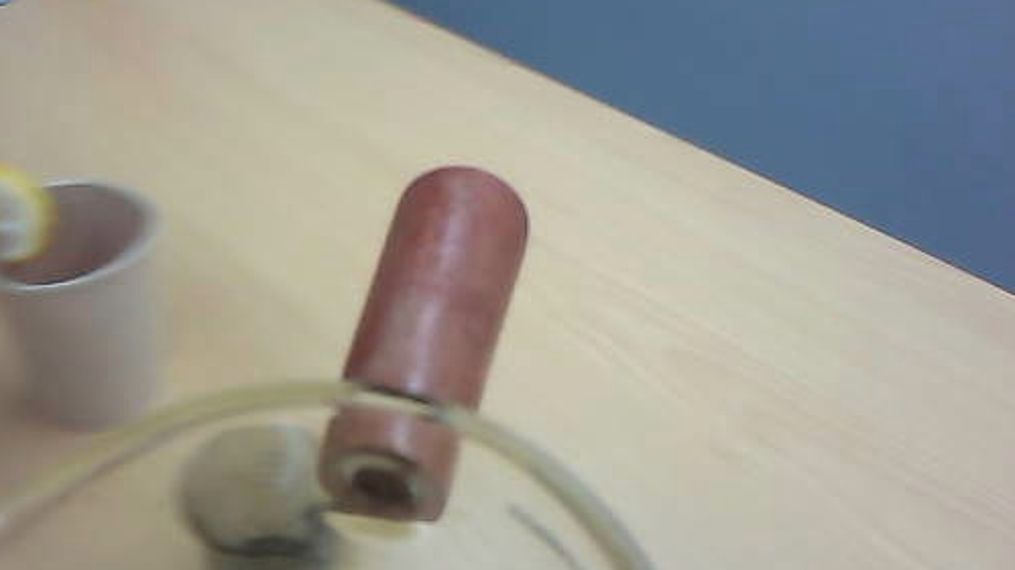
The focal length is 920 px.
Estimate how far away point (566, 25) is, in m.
2.147
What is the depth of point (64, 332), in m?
0.372
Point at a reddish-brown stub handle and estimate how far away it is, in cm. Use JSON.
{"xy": [365, 461], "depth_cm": 6.7}
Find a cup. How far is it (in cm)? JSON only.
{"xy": [76, 304], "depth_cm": 36.4}
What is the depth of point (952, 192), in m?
1.615
